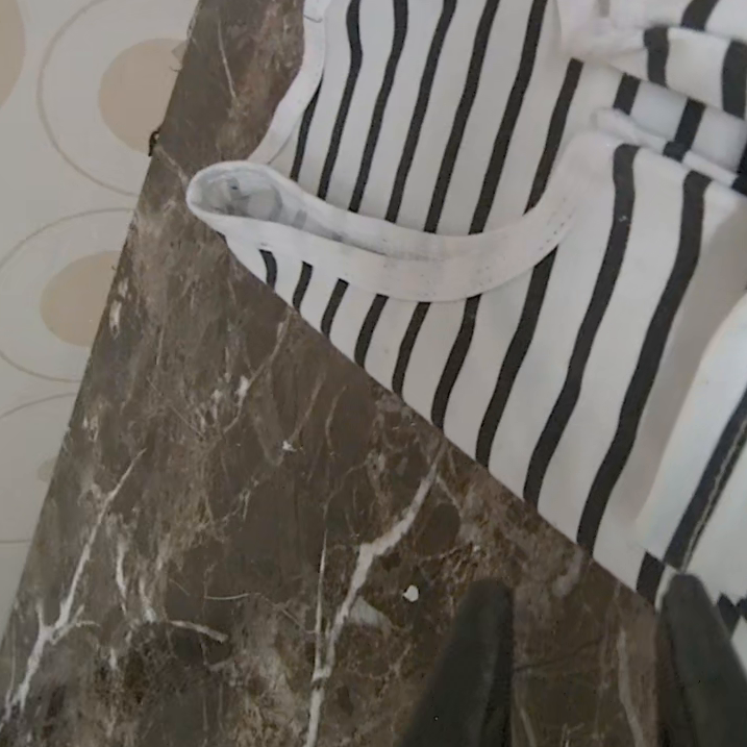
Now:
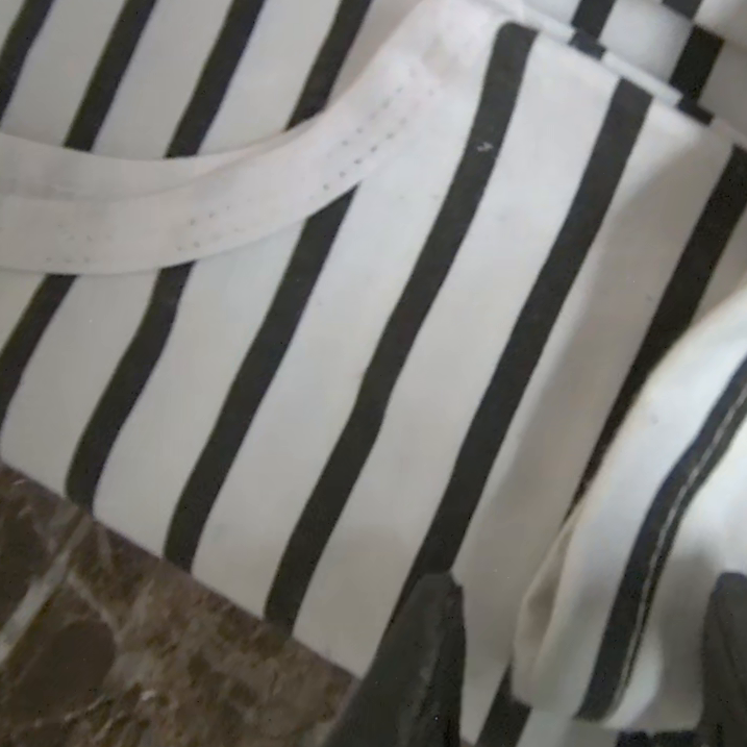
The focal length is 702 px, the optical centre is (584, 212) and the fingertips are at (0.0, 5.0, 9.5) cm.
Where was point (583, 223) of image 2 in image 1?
[685, 264]
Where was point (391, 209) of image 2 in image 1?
[576, 260]
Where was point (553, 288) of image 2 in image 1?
[669, 305]
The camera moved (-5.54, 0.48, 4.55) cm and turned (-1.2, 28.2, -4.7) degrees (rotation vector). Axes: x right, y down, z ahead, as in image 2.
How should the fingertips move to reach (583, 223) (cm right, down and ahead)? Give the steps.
In image 1: (685, 264)
Lens distortion: small
Without the rotation = (685, 264) rotated by (1.2, -28.2, 4.7) degrees = (324, 245)
Parallax in x = 324 − 583 = -259 px
Pixels from centre = 324 − 584 = -260 px
Depth = (focal length × move right − pixels from centre × move ahead) / parallax = (702 × (-5.54) − (-260) × 4.55) / (-259) = (-3889.08 − (-1183)) / (-259) = -2706.08 / (-259) = 10.4 cm
Right of the camera = (x − centre x) × depth / focal length = (583 − 584) × 10.4 / 702 = 0.0 cm
Down from the camera = (y − centre y) × depth / focal length = (223 − 212) × 10.4 / 702 = 0.2 cm
From the fingertips = (right, down, depth) − fingertips = (0.0, 0.2, 10.4) − (0.0, 5.0, 9.5) = (0.0, -4.8, 0.9) cm
Would closing now pinch that exact spot? no
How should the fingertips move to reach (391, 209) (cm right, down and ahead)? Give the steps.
In image 1: (576, 260)
Lens distortion: small
Without the rotation = (576, 260) rotated by (1.2, -28.2, 4.7) degrees = (194, 234)
Parallax in x = 194 − 391 = -197 px
Pixels from centre = 194 − 584 = -390 px
Depth = (focal length × move right − pixels from centre × move ahead) / parallax = (702 × (-5.54) − (-390) × 4.55) / (-197) = (-3889.08 − (-1774.5)) / (-197) = -2114.58 / (-197) = 10.7 cm
Right of the camera = (x − centre x) × depth / focal length = (391 − 584) × 10.7 / 702 = -2.9 cm
Down from the camera = (y − centre y) × depth / focal length = (209 − 212) × 10.7 / 702 = 0.0 cm
From the fingertips = (right, down, depth) − fingertips = (-2.9, 0.0, 10.7) − (0.0, 5.0, 9.5) = (-2.9, -5.0, 1.2) cm
Would closing now pinch that exact spot? no
